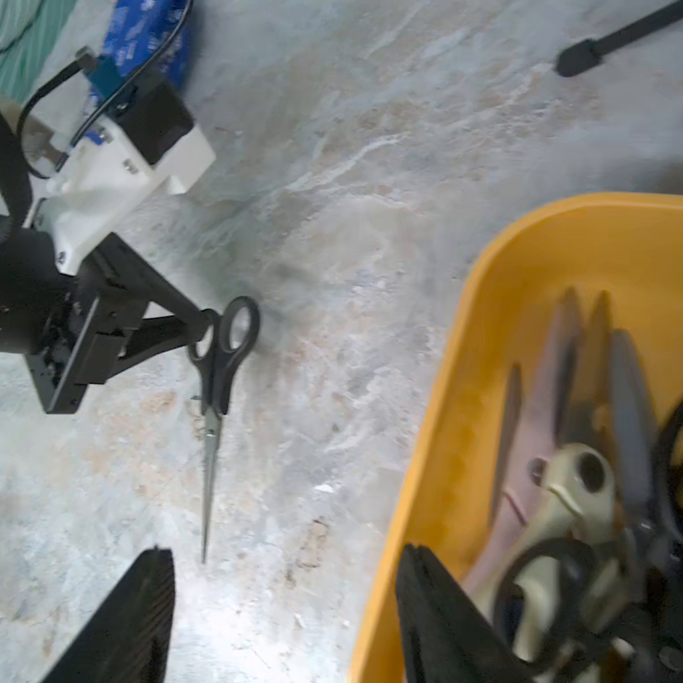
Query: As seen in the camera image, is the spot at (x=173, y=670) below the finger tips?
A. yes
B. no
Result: A
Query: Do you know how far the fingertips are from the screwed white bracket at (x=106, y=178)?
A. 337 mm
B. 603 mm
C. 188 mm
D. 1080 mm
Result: C
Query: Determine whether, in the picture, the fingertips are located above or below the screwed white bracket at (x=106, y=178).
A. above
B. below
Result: B
